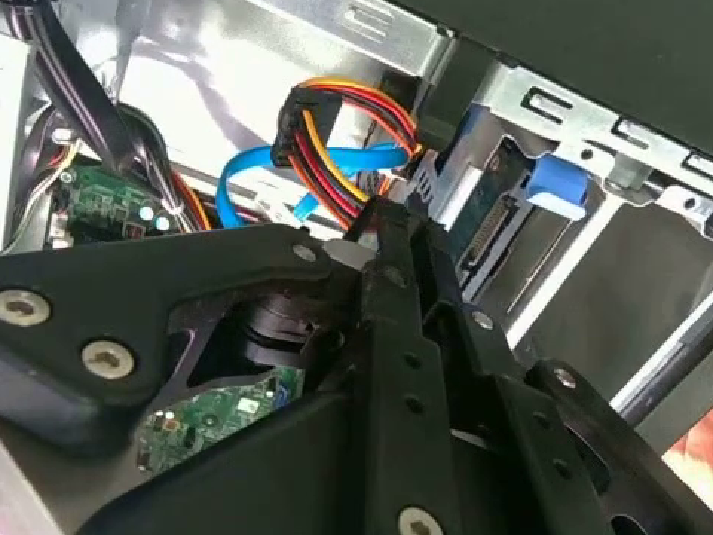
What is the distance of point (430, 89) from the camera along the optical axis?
0.137 m

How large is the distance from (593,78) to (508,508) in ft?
0.318

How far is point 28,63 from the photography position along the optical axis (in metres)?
0.138

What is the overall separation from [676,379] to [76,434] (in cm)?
17.6

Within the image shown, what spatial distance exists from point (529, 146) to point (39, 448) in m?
0.135

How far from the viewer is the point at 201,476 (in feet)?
0.213

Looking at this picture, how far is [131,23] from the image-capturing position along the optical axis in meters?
0.226

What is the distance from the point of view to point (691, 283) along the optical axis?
18.8 centimetres

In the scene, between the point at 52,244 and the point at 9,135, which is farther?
the point at 52,244

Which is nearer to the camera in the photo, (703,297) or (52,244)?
(703,297)

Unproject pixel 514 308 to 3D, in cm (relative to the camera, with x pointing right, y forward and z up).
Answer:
(5.1, 18.8, -1.3)

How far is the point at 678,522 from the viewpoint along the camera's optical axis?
0.291 ft

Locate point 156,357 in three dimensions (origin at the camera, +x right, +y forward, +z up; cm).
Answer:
(-2.5, 7.3, -1.1)

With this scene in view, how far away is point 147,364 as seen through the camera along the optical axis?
0.071 meters

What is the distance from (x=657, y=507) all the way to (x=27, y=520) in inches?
3.53

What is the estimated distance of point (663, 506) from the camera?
0.092 m

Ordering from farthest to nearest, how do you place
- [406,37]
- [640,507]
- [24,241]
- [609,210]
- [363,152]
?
[24,241] → [363,152] → [609,210] → [406,37] → [640,507]

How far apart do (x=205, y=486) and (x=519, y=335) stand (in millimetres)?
145

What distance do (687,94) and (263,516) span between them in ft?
0.424

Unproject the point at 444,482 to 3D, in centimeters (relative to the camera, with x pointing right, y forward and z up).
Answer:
(1.1, 7.0, -2.6)

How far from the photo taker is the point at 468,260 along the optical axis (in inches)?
7.06

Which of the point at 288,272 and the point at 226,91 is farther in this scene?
the point at 226,91

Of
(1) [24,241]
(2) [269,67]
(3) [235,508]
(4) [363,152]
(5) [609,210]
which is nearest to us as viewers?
(3) [235,508]
